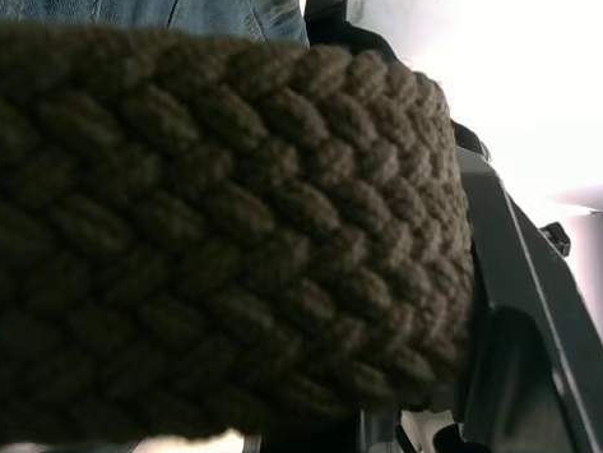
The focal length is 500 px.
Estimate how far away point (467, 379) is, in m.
0.064
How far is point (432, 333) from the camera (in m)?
0.061
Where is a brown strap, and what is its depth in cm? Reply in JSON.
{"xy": [217, 230], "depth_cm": 5.5}
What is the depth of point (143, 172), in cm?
5.3
